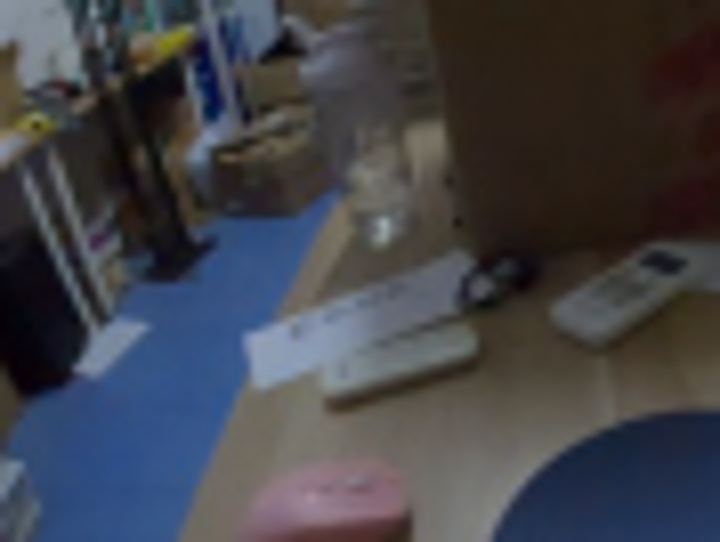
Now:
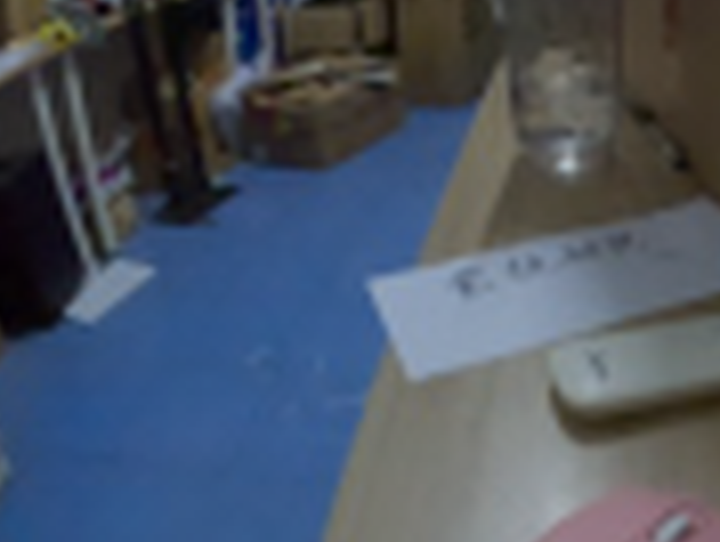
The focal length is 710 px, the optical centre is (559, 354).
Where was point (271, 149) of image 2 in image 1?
[243, 201]
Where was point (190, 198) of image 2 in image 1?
[173, 256]
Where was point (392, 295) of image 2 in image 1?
[256, 344]
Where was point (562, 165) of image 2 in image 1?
[379, 236]
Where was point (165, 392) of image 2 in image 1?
[167, 430]
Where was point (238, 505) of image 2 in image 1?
hidden
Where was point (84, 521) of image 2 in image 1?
out of view
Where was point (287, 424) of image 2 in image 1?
hidden
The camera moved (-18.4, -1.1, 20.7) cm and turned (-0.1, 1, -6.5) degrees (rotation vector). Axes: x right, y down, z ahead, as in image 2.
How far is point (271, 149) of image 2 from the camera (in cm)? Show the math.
In image 1: (243, 201)
Lens distortion: too large to triangulate
Estimated depth: about 242.8 cm
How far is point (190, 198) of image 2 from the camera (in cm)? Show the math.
In image 1: (173, 256)
Lens distortion: too large to triangulate
Estimated depth: about 212.0 cm
